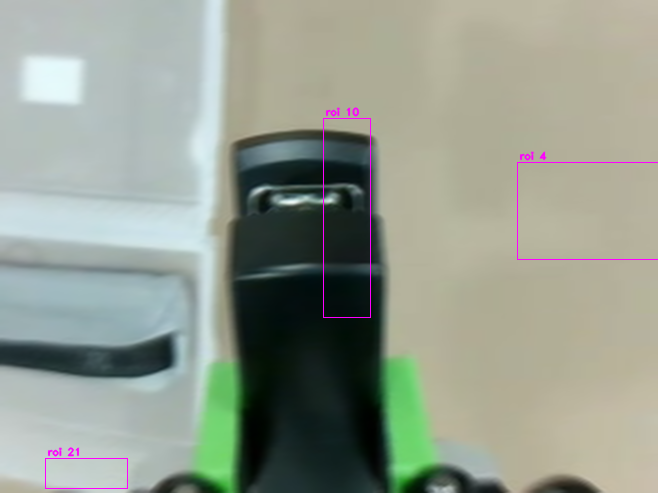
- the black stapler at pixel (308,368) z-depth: 4.9 inches
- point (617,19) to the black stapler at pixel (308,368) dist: 19.2 inches
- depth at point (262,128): 21.7 inches
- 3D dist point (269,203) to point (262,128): 16.3 inches
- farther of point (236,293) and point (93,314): point (93,314)
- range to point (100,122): 21.9 inches
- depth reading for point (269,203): 5.8 inches
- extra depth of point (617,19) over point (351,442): 15.1 inches
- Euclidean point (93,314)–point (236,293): 18.7 inches
